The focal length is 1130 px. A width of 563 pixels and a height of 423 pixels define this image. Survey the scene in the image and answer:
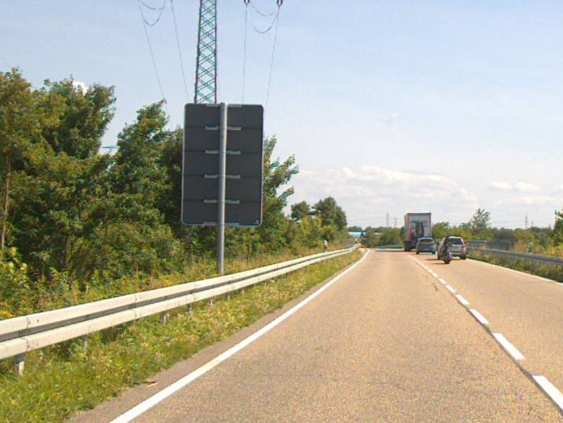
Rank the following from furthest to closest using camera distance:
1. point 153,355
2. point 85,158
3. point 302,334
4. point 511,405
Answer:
point 85,158, point 302,334, point 153,355, point 511,405

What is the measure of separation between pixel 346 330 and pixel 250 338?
2259 millimetres

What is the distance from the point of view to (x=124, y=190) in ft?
134

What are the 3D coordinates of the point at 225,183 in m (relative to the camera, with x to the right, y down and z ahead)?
(-1.56, -0.75, 32.17)

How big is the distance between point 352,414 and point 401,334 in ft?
27.8

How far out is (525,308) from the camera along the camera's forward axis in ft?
79.9

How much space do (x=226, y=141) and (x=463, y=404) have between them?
73.5 ft

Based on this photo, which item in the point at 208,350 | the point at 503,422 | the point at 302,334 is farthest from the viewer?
the point at 302,334

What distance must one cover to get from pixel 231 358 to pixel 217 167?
1834 centimetres

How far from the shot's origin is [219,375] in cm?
1250

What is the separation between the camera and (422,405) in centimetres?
1011

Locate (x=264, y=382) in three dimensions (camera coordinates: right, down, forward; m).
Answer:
(-0.17, 1.71, 11.95)

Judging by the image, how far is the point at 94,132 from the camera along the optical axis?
39879mm

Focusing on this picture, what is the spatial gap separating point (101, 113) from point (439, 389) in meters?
30.2

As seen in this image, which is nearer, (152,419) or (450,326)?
(152,419)

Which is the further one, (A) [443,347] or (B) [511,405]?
(A) [443,347]

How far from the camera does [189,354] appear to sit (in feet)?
46.3

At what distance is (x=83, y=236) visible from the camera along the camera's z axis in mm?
37269

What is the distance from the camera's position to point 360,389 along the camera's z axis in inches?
443

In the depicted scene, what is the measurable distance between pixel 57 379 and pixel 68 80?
3034 centimetres

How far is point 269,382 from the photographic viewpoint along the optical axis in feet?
38.9

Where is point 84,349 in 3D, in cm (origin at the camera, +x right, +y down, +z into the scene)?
(-203, 136, 1189)

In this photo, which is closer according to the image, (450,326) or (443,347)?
(443,347)
